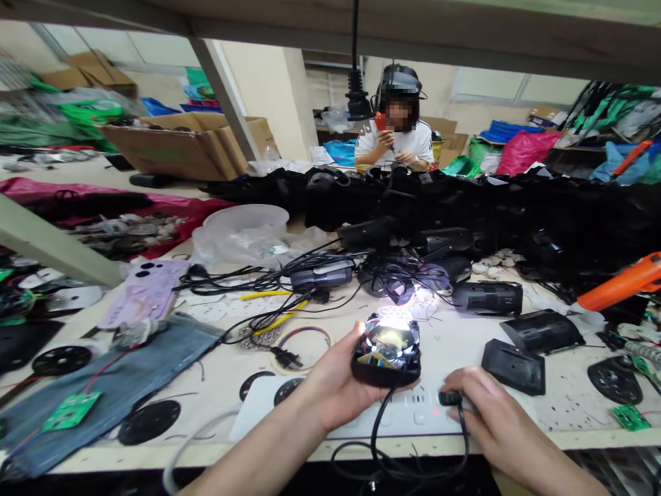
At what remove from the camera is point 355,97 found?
176mm

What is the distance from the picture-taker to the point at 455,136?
2.26 metres

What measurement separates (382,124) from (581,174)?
349.0 cm

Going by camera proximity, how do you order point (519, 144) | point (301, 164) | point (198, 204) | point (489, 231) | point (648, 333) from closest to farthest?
1. point (648, 333)
2. point (489, 231)
3. point (198, 204)
4. point (301, 164)
5. point (519, 144)

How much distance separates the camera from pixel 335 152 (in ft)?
6.27

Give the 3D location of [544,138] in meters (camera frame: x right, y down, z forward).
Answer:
(1.902, -1.333, 1.500)

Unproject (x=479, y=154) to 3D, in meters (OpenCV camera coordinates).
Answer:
(1.739, -1.491, 2.192)

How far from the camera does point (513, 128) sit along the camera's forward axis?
70.81 inches

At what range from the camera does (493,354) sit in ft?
0.95

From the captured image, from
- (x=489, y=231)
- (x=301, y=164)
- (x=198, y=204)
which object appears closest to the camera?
(x=489, y=231)

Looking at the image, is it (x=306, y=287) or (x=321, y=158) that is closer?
(x=306, y=287)

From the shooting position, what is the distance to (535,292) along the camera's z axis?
38.6 centimetres

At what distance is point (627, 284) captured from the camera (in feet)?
0.62

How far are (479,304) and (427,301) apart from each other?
0.10 meters

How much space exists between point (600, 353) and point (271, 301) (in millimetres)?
619

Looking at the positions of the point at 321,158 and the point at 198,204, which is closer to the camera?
the point at 198,204

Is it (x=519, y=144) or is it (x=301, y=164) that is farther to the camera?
(x=519, y=144)

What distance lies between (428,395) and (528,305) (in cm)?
31.9

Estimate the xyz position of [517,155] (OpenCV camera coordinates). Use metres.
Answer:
(1.767, -1.187, 1.668)

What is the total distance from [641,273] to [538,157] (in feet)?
7.93

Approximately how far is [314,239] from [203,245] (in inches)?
8.03

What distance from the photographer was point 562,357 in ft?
0.92

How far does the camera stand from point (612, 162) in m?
1.40
